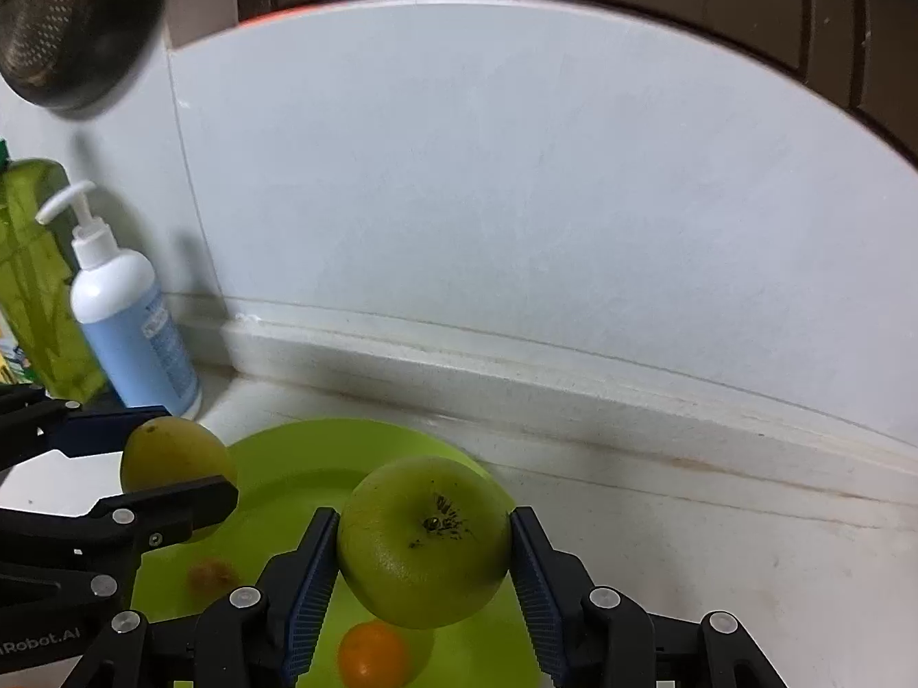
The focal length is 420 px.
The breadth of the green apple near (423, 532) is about 43mm.
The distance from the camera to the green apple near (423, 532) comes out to 96mm.
